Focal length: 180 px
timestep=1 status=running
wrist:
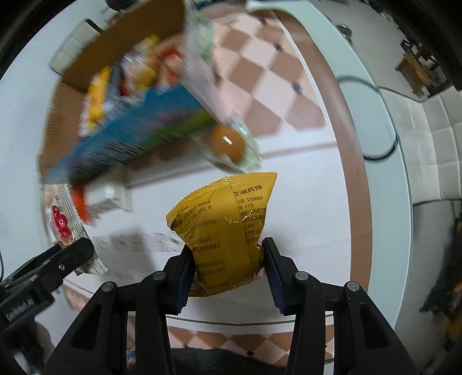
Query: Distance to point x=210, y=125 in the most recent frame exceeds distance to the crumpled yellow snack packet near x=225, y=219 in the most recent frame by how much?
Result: 11 centimetres
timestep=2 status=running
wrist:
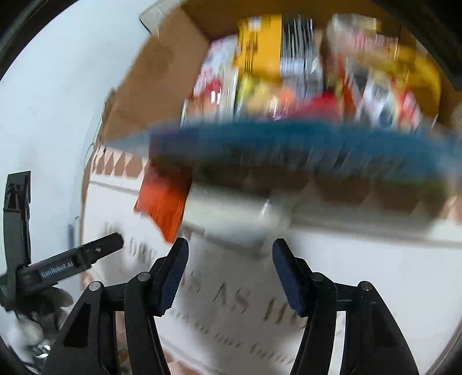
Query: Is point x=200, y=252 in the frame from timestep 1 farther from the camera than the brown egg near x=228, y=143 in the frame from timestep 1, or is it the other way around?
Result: the brown egg near x=228, y=143 in the frame from timestep 1
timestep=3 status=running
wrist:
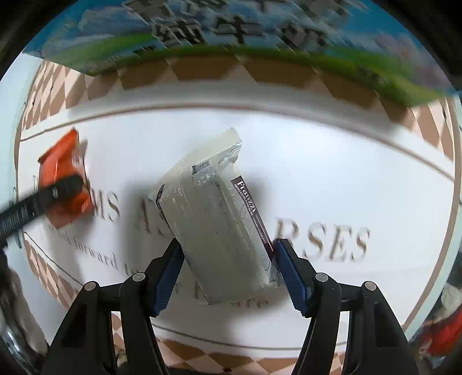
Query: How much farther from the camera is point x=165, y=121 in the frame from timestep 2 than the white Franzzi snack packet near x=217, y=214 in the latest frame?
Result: 9 centimetres
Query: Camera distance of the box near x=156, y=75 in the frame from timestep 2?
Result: 15 centimetres
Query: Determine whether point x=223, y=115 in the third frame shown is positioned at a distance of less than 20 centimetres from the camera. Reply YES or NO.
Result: YES
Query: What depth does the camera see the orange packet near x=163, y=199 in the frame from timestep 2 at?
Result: 17 centimetres
